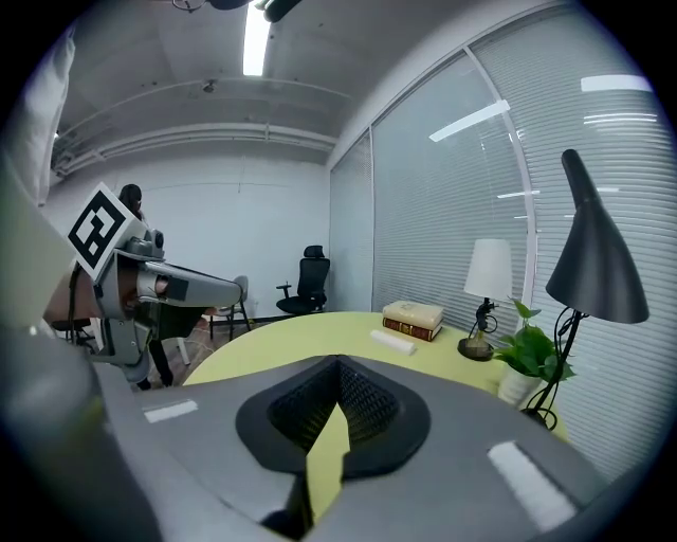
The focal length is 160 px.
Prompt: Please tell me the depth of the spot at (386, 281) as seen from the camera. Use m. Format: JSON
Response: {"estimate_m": 1.27}

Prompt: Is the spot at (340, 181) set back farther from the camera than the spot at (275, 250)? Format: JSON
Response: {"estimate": false}

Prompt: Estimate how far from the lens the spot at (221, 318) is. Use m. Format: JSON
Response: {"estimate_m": 2.13}

